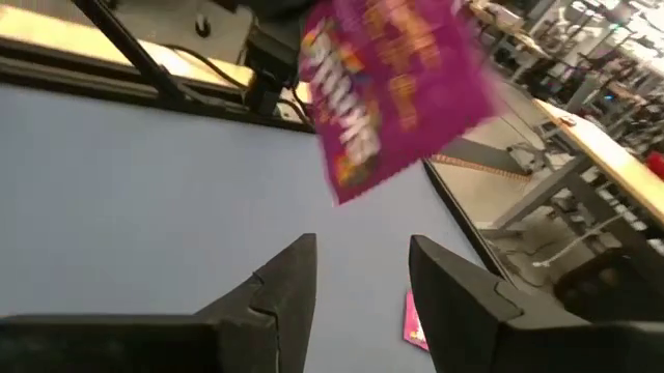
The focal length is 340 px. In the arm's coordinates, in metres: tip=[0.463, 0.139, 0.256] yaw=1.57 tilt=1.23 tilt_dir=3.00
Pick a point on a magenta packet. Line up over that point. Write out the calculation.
Magenta packet: pixel (389, 84)
Where the gripper would land: (367, 244)
Offset right in the picture ≈ -0.010 m, ignoring height (the point only appears right of the landing spot because of the viewpoint)
Offset up in the picture ≈ 0.028 m
Picture right, in the arm's axes = (cos(yaw), sin(yaw)) = (cos(1.57), sin(1.57)) = (0.001, 1.000)
Picture up, in the arm's axes = (-sin(yaw), cos(yaw)) = (-1.000, 0.001)
Move = offset right × picture right + offset up × picture up = -0.010 × (0.001, 1.000) + 0.028 × (-1.000, 0.001) = (-0.028, -0.010) m
Target = tip + move = (0.463, 0.139) + (-0.028, -0.010) = (0.435, 0.129) m
Distance to move = √((-0.028)² + (-0.010)²) = 0.030 m
Lined up already (within 0.02 m)? 0.030 ≥ 0.02, so no
